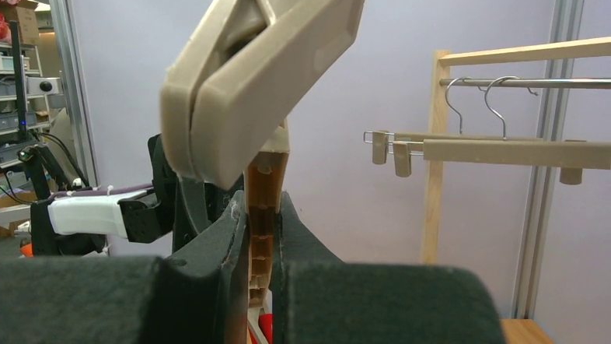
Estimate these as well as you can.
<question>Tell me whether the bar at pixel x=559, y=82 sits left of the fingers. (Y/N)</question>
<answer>N</answer>
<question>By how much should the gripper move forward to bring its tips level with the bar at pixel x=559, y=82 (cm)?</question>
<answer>~18.5 cm</answer>
